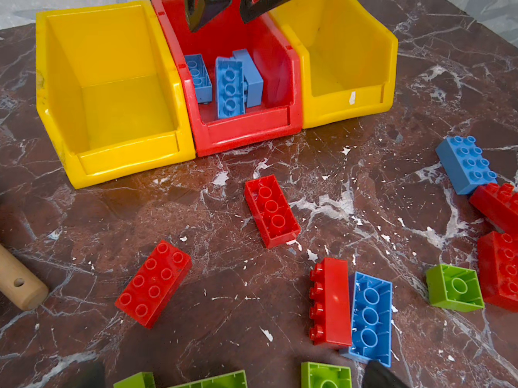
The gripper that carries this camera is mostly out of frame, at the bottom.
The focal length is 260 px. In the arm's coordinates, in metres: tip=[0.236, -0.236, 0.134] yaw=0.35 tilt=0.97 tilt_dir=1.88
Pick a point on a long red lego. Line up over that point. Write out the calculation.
Long red lego: at (151, 289)
Going straight down, the gripper lands at: (222, 382)
Offset right in the picture ≈ -0.059 m
Offset up in the picture ≈ 0.063 m
Picture right, in the arm's axes = (cos(yaw), sin(yaw)) = (cos(0.35), sin(0.35)) = (0.939, 0.343)
Picture up, in the arm's axes = (-sin(yaw), cos(yaw)) = (-0.343, 0.939)
Move = offset right × picture right + offset up × picture up = -0.059 × (0.939, 0.343) + 0.063 × (-0.343, 0.939) = (-0.077, 0.039) m
New position = tip + move = (0.236, -0.236) + (-0.077, 0.039) = (0.159, -0.197) m
Distance to move = √((-0.077)² + 0.039²) = 0.086 m
Lined up to begin with (within 0.02 m)? 0.086 ≥ 0.02, so no
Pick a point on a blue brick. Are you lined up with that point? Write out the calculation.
Blue brick: at (465, 165)
Going straight down, the gripper lands at: (222, 382)
Offset right in the picture ≈ 0.267 m
Offset up in the picture ≈ 0.194 m
Picture right, in the arm's axes = (cos(yaw), sin(yaw)) = (cos(0.35), sin(0.35)) = (0.939, 0.343)
Picture up, in the arm's axes = (-sin(yaw), cos(yaw)) = (-0.343, 0.939)
Move = offset right × picture right + offset up × picture up = 0.267 × (0.939, 0.343) + 0.194 × (-0.343, 0.939) = (0.184, 0.274) m
New position = tip + move = (0.236, -0.236) + (0.184, 0.274) = (0.420, 0.038) m
Distance to move = √(0.184² + 0.274²) = 0.330 m
Lined up (within 0.02 m)? 0.330 ≥ 0.02, so no
